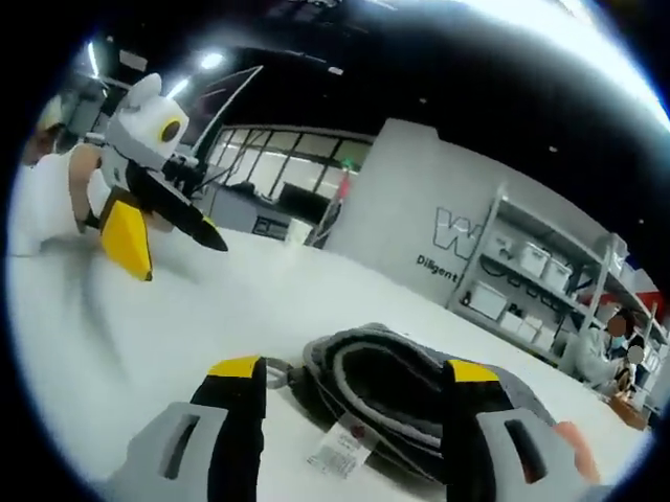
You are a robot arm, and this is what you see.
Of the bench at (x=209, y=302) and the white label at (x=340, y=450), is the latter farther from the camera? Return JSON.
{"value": false}
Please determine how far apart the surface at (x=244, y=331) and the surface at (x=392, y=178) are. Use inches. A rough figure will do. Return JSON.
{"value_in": 110}
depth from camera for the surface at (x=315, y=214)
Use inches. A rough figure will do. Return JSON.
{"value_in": 139}
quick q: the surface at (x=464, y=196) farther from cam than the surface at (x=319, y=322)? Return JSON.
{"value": true}
